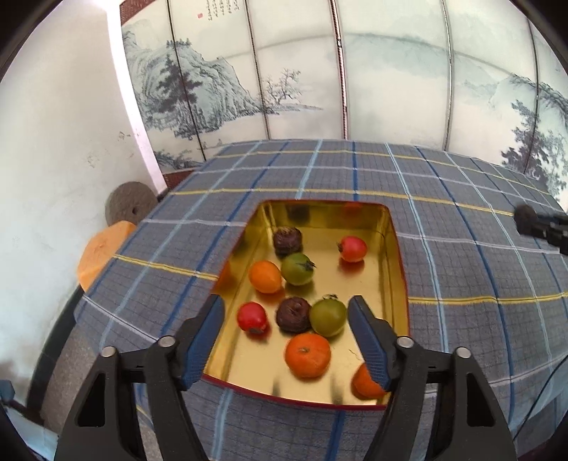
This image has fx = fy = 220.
Tell me how far into the scene the blue-grey plaid cloth located at 319,171 sits, measured from the camera.
Answer: Somewhere near 0.457 m.
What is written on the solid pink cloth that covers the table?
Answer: The cloth on the table isn't solid pink; it is blue-grey with a plaid pattern, and no writing is visible on it.
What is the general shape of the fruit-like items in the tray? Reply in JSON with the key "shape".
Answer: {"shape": "round"}
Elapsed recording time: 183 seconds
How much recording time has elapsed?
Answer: 183 seconds
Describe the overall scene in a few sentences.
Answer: A wooden-sided tray holding red, orange, green and dark brown fruit-like items rests on a table covered with a plaid cloth. Behind the table stands a pale folding screen painted with mountains and trees. Black gripper fingers reach in from the bottom of the view.
From where the camera stands, is the spot at pixel 229,317 or the table located at 443,227 closer?
Answer: The spot at pixel 229,317.
